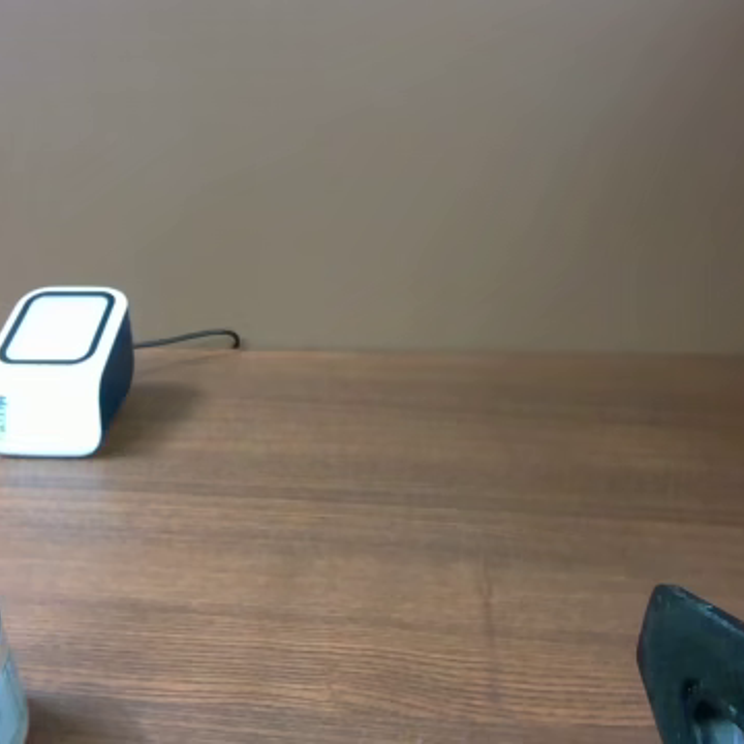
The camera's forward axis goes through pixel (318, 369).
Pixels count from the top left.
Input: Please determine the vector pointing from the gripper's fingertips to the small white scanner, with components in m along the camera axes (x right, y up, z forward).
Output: [-0.182, 0.034, 0.371]
